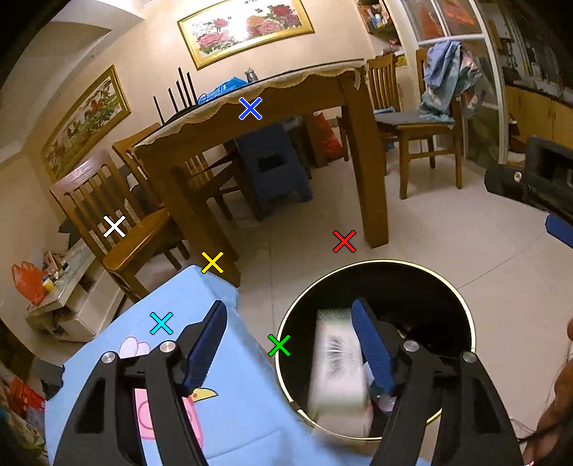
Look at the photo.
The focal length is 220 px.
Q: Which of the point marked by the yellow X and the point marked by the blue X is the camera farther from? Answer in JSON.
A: {"result": "point marked by the yellow X"}
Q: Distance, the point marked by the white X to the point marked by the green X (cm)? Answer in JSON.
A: {"result_cm": 123.0}
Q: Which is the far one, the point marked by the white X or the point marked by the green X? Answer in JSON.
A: {"result": "point marked by the white X"}
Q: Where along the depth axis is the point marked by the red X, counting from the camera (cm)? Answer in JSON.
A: {"result_cm": 106.6}
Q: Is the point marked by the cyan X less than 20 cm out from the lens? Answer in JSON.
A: {"result": false}
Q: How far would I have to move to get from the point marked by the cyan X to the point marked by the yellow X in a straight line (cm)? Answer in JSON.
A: {"result_cm": 65.0}
